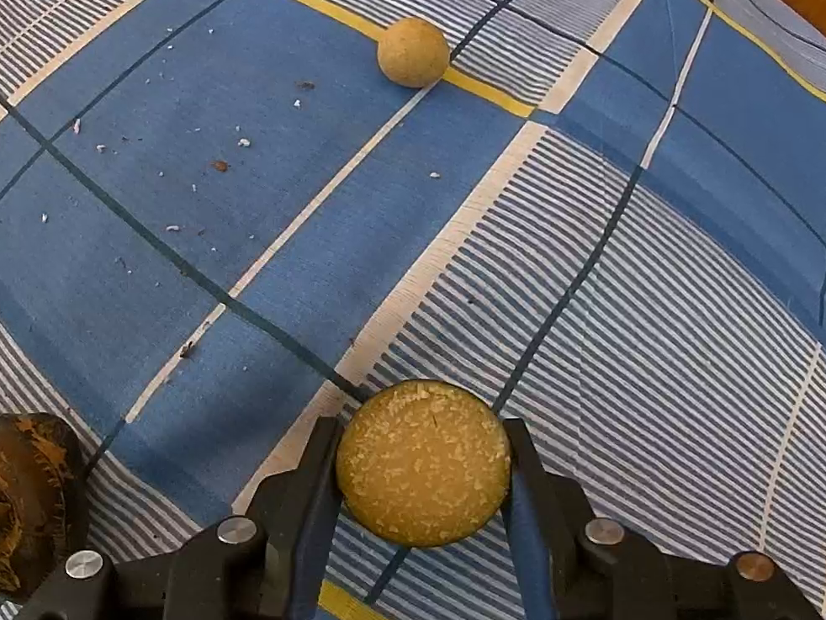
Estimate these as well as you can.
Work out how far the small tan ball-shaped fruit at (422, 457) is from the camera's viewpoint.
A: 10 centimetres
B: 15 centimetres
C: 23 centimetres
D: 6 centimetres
A: 10 centimetres
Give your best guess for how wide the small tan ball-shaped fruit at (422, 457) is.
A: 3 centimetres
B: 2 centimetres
A: 3 centimetres
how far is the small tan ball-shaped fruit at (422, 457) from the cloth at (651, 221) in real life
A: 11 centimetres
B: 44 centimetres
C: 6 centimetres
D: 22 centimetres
A: 11 centimetres
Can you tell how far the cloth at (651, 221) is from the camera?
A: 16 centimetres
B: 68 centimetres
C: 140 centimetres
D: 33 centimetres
A: 16 centimetres
